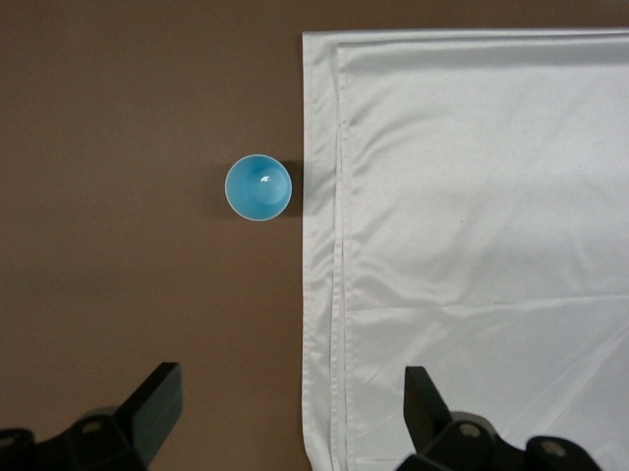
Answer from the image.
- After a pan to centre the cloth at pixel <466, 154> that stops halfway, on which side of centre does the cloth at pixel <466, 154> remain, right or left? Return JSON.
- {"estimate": "right"}
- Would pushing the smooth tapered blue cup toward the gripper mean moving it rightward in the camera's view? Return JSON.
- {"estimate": "yes"}
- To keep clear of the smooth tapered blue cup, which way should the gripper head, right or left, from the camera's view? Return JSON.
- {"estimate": "right"}
